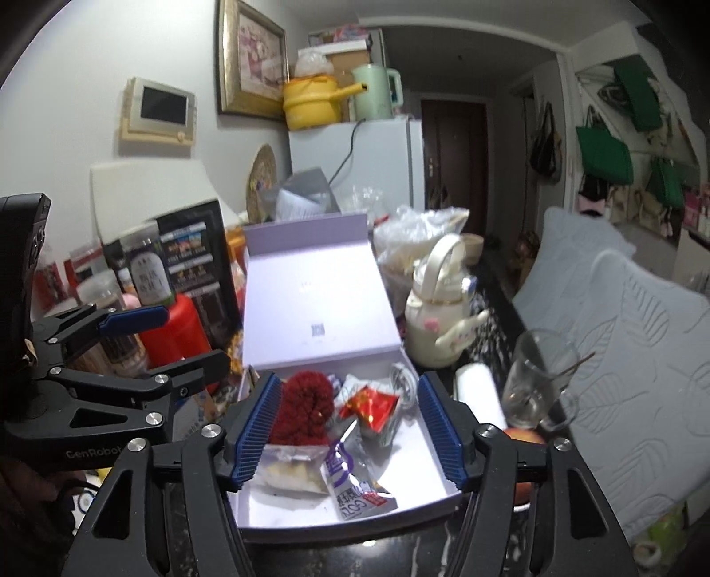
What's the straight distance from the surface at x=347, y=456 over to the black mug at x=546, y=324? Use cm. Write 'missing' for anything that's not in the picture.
missing
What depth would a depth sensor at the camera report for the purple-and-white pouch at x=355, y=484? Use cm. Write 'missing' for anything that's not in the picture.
20.9
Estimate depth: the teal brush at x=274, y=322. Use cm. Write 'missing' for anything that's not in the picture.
missing
